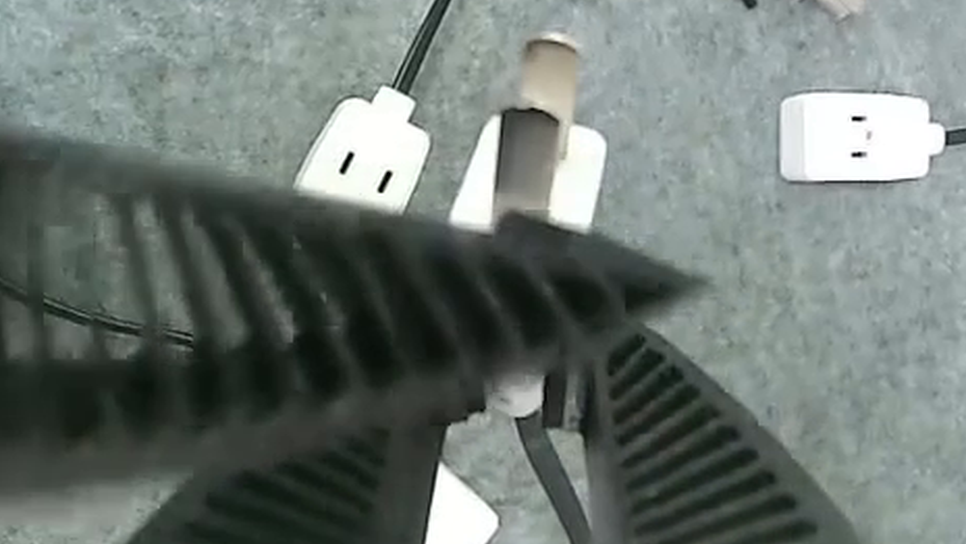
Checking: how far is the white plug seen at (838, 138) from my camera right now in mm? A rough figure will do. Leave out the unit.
313
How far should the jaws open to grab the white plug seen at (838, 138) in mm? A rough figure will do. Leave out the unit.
29
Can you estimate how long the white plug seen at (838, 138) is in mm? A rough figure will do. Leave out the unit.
59
